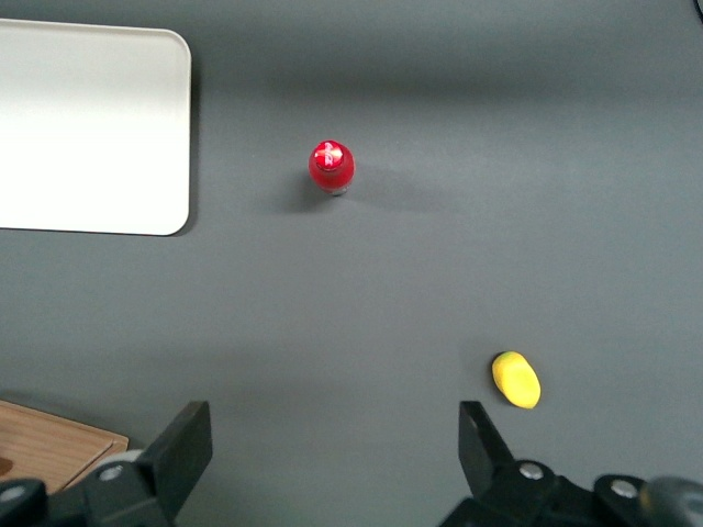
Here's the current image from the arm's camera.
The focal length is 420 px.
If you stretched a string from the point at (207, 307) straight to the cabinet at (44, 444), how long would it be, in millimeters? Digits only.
266

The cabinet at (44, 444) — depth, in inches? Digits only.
21.5

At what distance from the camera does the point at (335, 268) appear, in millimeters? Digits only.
602

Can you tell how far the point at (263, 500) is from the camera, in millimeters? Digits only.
625

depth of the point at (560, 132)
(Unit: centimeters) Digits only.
60.1

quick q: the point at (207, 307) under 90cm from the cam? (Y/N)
Y.

